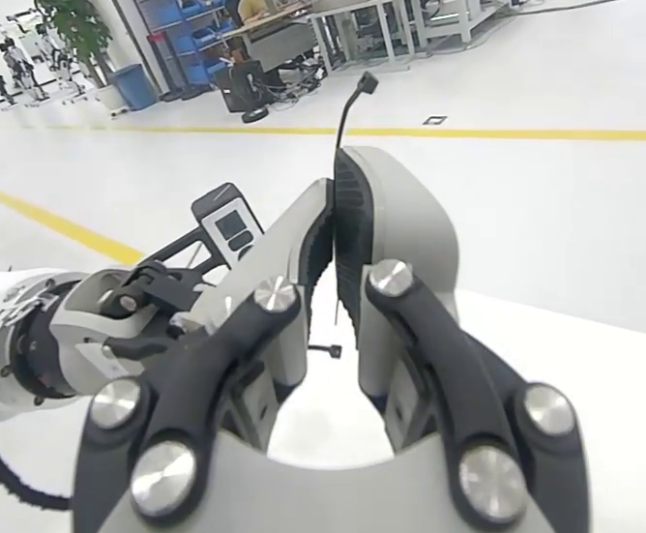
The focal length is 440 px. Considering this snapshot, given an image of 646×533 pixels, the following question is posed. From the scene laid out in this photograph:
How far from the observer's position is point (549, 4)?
3565mm

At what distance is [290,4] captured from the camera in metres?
3.636

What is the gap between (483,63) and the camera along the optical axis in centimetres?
301.2

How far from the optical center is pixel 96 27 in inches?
181.51

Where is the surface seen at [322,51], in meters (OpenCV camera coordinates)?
(-0.004, -2.076, 3.815)

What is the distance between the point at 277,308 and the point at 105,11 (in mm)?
5846

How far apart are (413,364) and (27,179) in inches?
195.39

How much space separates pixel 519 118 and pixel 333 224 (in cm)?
247.9

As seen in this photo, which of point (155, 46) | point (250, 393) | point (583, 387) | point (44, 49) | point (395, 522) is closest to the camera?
point (395, 522)

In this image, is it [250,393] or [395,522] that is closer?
[395,522]

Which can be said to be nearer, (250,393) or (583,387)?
(250,393)

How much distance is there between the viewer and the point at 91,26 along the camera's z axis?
4.591 metres

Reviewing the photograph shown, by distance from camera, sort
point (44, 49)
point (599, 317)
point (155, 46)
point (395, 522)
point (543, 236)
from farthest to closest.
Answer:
point (44, 49), point (155, 46), point (543, 236), point (599, 317), point (395, 522)

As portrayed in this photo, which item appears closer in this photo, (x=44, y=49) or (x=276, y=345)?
(x=276, y=345)

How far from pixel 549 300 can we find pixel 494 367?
143.2cm

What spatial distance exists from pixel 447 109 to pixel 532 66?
2.440ft

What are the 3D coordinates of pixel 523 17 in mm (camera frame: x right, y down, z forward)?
(1874, -2303, 3548)

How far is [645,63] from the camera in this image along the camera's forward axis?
2223 millimetres

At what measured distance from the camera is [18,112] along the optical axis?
597.5 centimetres

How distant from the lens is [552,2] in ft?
11.737

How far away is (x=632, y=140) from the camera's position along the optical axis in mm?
1757

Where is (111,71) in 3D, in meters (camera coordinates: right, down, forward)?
(-2.602, -2.410, 4.934)

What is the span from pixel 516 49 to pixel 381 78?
1.088 meters
